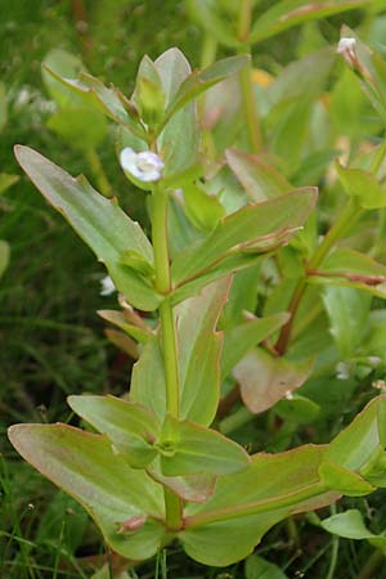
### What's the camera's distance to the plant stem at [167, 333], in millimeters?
Around 180 mm.

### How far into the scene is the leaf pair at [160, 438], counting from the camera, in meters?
Around 0.182 m.

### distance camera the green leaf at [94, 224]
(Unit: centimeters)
Around 18.1 cm.

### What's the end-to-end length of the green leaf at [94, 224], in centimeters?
Around 2.5 cm.

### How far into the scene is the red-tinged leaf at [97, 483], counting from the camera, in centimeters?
Around 19.1 cm.

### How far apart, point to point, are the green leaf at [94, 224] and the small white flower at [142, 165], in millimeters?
Around 15 mm.

